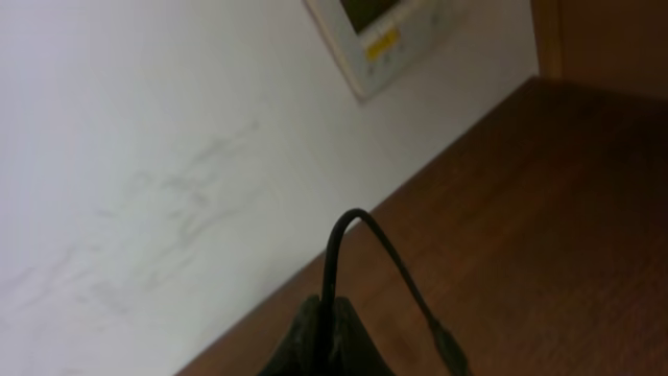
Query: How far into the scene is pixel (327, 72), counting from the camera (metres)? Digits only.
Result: 0.330
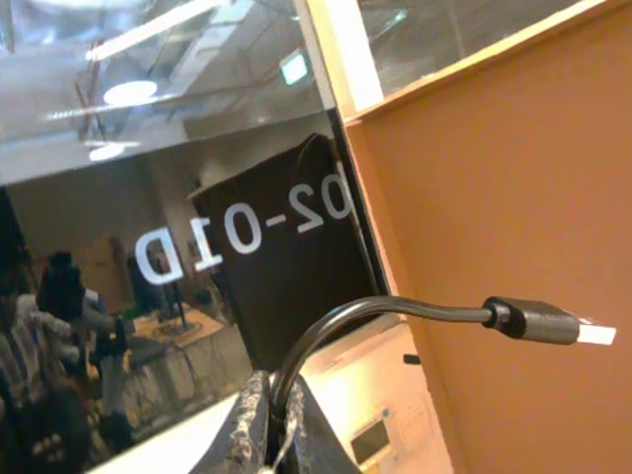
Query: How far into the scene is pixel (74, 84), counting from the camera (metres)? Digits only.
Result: 0.598
